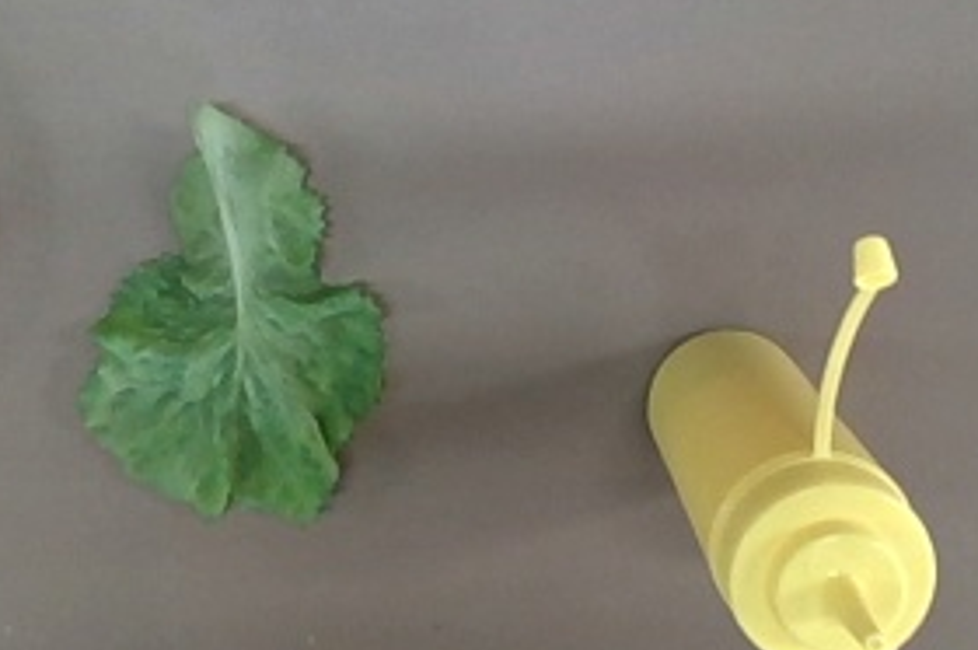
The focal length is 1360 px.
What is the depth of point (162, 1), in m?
0.53
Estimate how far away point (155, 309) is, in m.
0.55
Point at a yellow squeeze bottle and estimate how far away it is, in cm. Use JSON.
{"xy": [815, 546], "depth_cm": 38.7}
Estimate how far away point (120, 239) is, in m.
0.55
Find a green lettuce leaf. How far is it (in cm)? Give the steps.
Position in the image: (242, 365)
Opposite edges: (172, 493), (318, 196)
Size in pixels = sqrt((318 - 172)^2 + (493 - 196)^2) = 331 px
True size ≈ 13.9 cm
Distance = focal length * true size / size in pixels = 1360 * 13.9 / 331 = 57.1 cm
